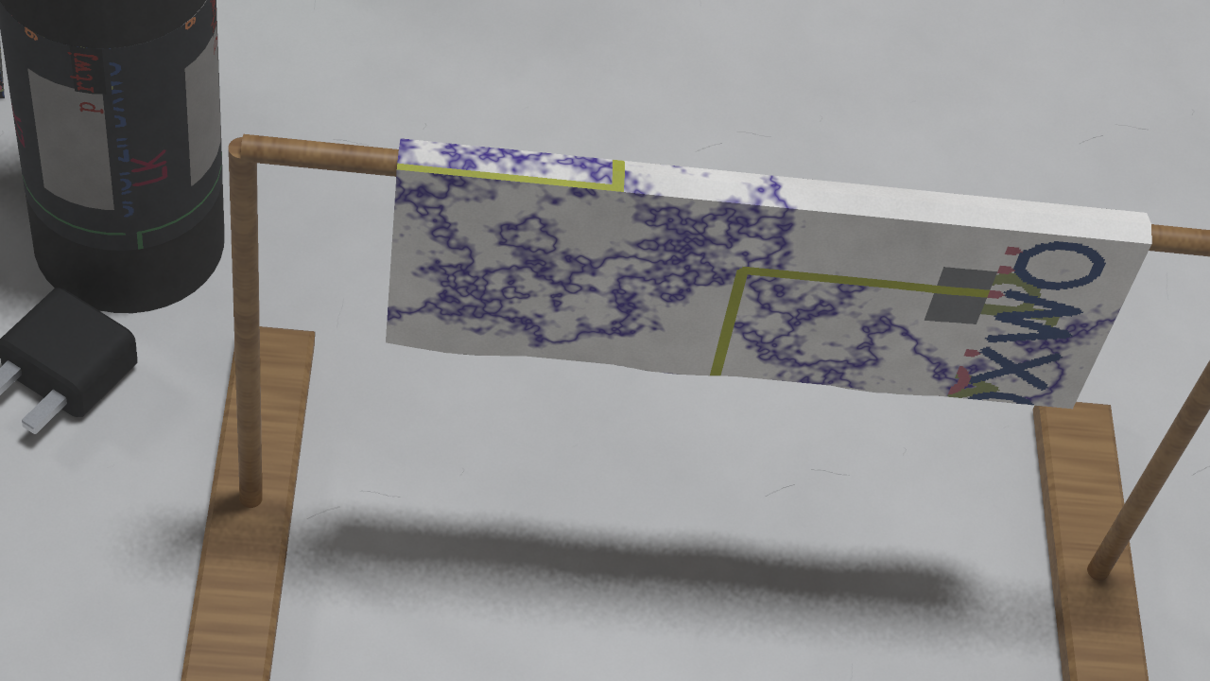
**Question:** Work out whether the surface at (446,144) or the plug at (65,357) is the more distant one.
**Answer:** the plug at (65,357)

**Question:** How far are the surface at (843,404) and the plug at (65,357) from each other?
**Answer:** 30 centimetres

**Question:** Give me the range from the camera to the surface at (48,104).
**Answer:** 76 centimetres

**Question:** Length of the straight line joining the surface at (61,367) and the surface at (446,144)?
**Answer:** 24 centimetres

